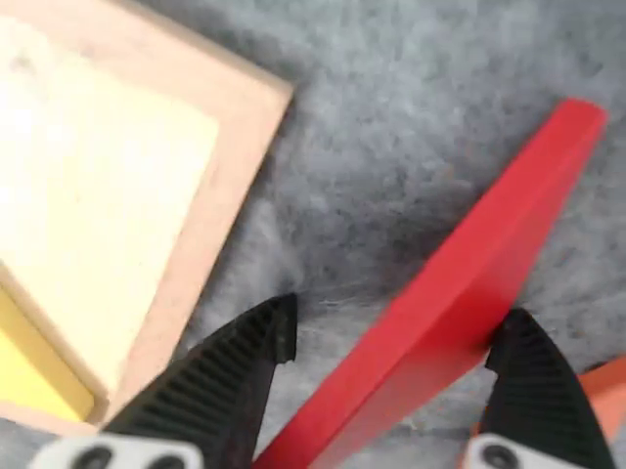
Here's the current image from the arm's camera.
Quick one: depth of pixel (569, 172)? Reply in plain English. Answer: Around 9.0cm.
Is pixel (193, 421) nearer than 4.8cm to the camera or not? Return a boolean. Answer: False
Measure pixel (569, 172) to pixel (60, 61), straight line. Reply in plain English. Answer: It comes to 10.7cm.
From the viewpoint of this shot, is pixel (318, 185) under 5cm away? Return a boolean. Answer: False
